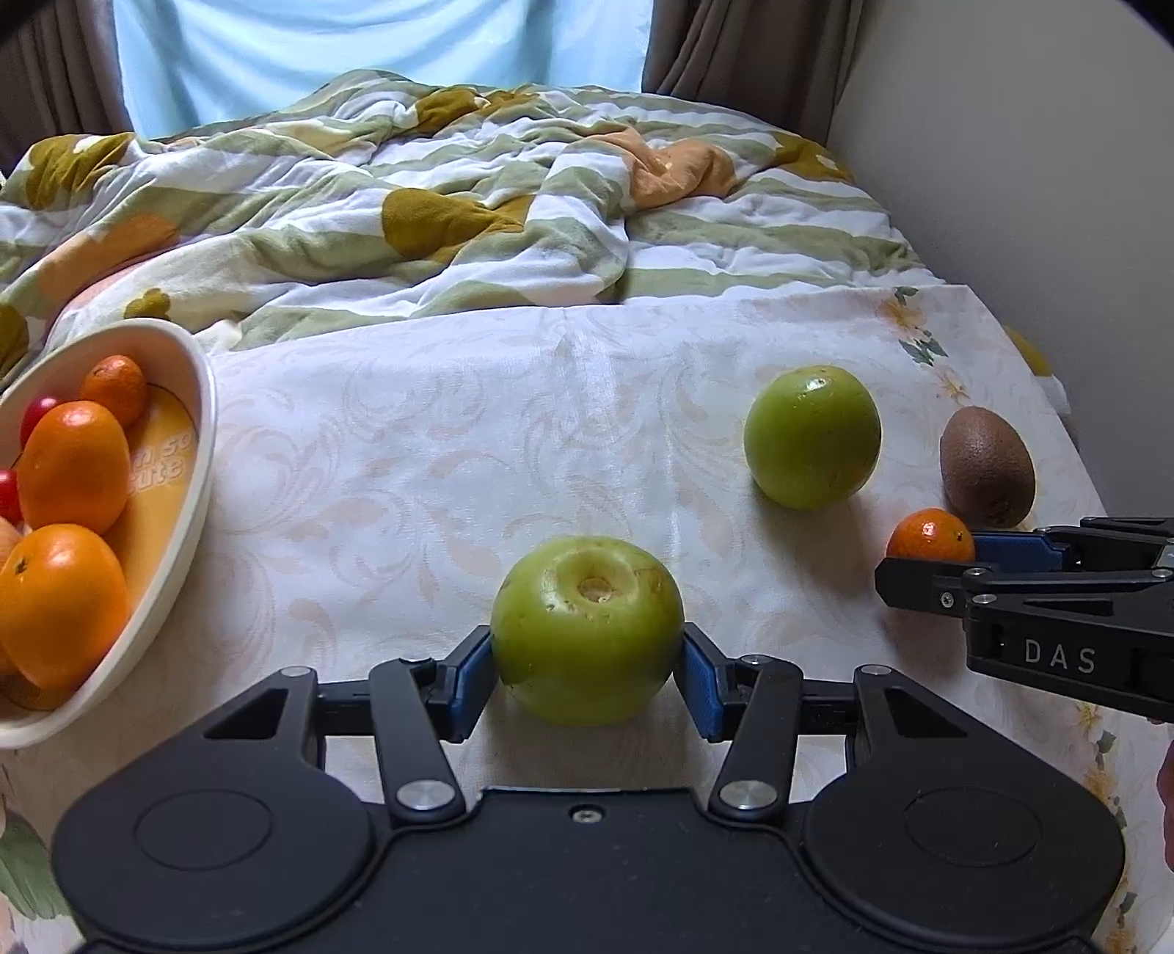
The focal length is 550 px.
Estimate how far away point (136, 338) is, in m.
0.174
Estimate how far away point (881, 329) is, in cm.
27.1
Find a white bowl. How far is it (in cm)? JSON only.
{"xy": [188, 514], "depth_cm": 13.6}
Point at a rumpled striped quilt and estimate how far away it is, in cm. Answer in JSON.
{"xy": [441, 199], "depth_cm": 50.5}
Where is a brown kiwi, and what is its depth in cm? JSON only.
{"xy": [987, 467], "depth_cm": 18.2}
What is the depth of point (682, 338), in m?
0.240
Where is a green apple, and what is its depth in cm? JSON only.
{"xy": [588, 628], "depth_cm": 11.6}
